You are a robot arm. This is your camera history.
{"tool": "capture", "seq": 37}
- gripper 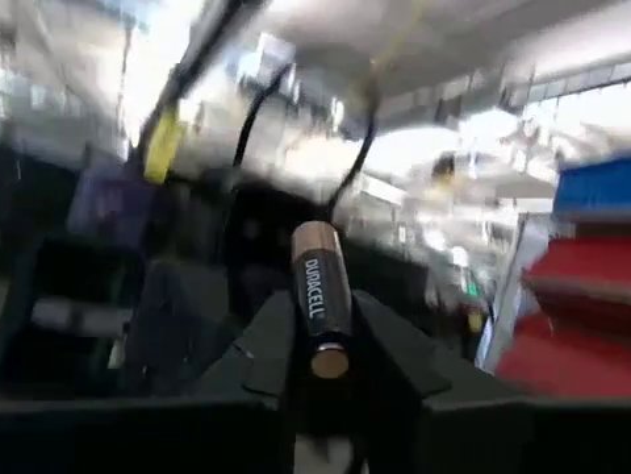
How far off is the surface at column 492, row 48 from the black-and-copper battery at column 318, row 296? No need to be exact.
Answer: 3.2 meters
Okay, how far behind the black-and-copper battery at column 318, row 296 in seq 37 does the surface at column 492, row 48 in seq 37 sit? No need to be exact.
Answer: 2.7 meters
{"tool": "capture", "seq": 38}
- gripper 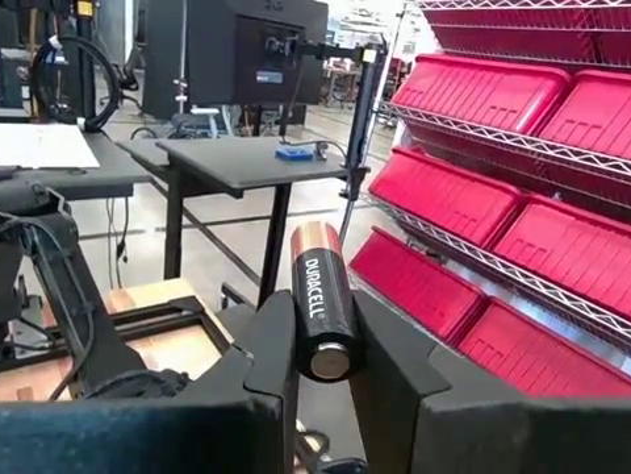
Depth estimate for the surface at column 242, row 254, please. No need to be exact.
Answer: 2.8 meters
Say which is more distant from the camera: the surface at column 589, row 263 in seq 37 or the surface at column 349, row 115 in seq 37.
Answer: The surface at column 349, row 115 in seq 37
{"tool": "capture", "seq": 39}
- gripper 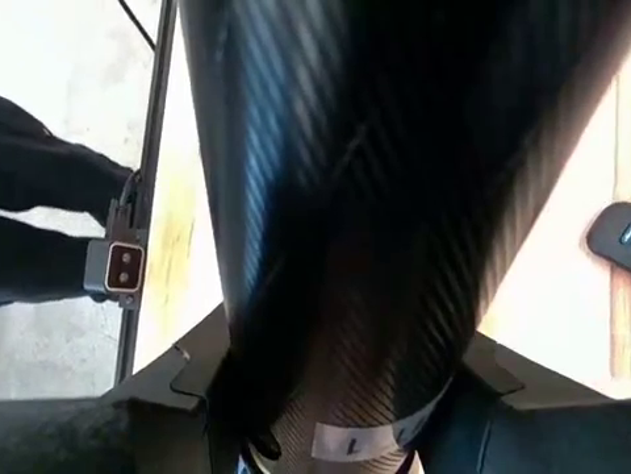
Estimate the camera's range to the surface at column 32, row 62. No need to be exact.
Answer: 1.6 meters
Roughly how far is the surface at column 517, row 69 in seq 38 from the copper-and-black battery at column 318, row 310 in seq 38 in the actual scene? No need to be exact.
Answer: 1.4 meters
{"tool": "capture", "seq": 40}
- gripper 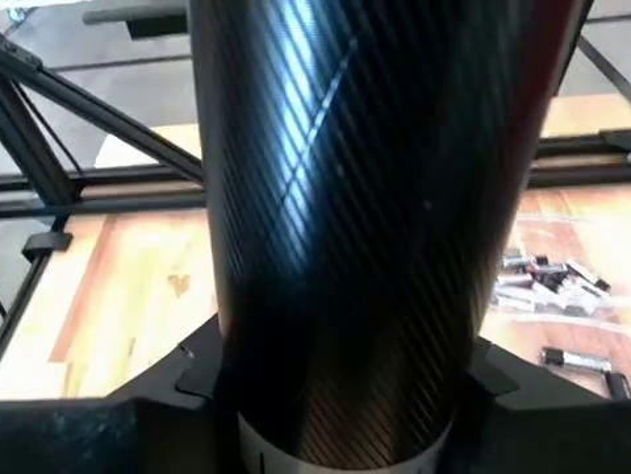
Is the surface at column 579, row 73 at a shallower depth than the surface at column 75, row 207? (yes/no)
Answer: No
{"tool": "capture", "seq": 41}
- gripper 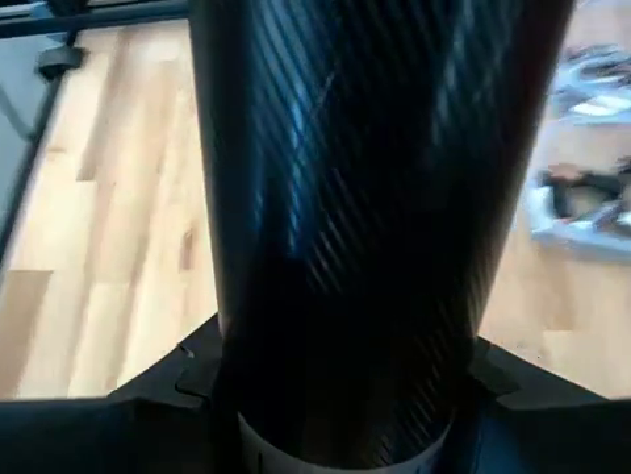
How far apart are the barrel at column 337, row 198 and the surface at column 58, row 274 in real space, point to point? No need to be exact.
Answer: 0.4 meters
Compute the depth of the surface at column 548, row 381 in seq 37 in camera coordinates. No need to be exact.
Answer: 1.3 meters
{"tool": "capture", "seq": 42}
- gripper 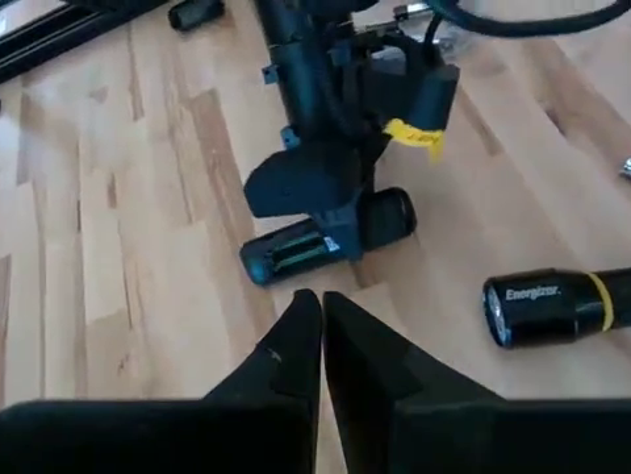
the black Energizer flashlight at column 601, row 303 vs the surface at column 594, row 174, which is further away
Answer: The surface at column 594, row 174
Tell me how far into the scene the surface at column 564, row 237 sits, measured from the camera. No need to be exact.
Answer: 0.3 meters
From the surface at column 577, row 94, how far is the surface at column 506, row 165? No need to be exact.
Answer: 0.1 meters
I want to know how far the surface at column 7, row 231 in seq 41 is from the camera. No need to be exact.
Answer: 0.4 meters
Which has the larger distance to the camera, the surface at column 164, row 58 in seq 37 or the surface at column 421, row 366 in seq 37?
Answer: The surface at column 164, row 58 in seq 37
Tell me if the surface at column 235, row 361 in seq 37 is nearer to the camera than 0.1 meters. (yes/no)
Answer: Yes
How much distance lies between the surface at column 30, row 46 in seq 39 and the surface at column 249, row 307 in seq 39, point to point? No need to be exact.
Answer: 2.0 meters
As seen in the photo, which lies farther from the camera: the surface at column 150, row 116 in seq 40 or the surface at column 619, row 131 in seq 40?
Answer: The surface at column 150, row 116 in seq 40
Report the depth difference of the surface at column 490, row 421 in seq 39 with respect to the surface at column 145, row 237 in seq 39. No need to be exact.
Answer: -0.3 meters
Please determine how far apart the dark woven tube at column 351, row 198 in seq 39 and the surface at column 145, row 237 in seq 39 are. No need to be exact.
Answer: 0.4 meters
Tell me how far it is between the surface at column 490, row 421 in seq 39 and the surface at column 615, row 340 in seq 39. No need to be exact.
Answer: 0.3 meters
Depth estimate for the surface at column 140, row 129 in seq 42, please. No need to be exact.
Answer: 0.5 meters
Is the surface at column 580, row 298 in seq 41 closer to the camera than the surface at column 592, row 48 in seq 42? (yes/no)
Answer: Yes
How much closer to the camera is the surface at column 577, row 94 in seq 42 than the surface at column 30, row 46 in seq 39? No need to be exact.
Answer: 1.2 meters
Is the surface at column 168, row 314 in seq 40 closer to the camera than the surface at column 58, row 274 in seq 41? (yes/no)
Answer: No
